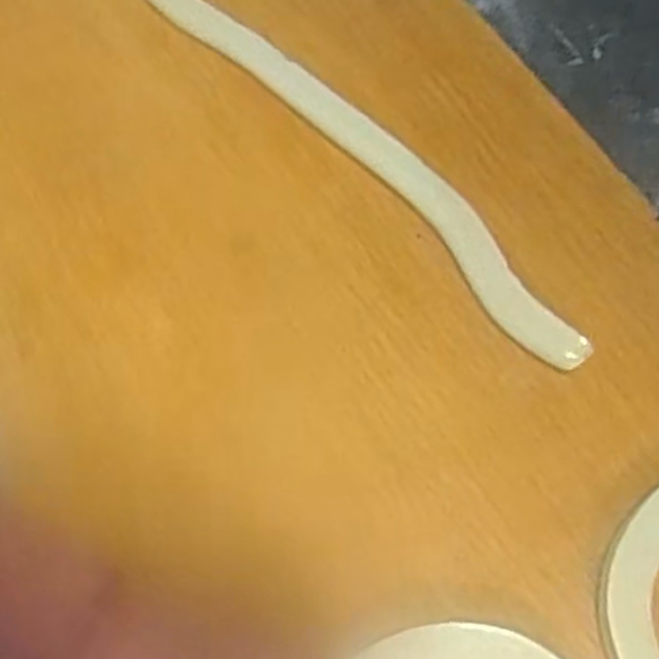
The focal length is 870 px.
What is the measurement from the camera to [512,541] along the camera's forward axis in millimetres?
461

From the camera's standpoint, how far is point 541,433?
1.606 ft

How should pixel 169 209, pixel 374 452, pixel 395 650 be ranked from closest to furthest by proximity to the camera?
pixel 395 650 → pixel 374 452 → pixel 169 209

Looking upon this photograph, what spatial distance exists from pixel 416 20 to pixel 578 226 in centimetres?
19.7

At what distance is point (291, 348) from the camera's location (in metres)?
0.51

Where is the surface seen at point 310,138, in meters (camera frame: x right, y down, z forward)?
(-0.013, -0.126, 0.571)

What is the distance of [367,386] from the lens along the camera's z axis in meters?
0.50

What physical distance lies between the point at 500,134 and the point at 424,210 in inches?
3.40

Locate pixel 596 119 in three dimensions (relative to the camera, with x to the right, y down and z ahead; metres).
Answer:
(0.179, -0.141, 0.589)

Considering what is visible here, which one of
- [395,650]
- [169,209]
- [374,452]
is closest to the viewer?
[395,650]

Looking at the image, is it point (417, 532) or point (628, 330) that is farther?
point (628, 330)

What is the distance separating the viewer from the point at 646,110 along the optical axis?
0.59m

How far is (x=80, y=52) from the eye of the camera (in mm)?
614

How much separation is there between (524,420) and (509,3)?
1.029 ft

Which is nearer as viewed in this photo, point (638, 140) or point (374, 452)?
point (374, 452)

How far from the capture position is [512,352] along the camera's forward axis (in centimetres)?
50.7

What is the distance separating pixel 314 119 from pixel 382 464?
0.24 metres

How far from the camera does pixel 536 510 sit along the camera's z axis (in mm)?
470

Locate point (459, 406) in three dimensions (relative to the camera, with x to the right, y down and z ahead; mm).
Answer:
(74, 44, 496)

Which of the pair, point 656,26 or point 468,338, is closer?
point 468,338

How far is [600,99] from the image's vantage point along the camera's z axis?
594 millimetres

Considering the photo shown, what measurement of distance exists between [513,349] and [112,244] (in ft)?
0.86

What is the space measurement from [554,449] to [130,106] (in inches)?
14.25
